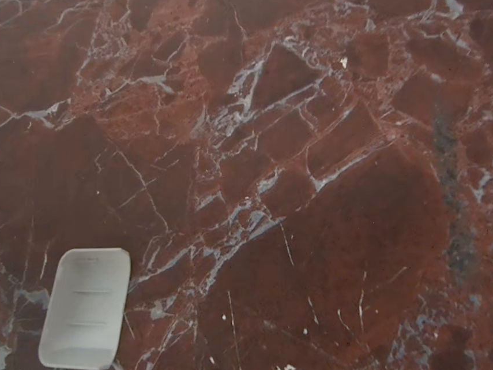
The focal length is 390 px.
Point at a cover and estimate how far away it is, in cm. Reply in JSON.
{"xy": [86, 306], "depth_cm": 20.4}
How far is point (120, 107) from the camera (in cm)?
26.1
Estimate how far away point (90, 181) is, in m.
0.24
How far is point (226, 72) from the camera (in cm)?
25.3
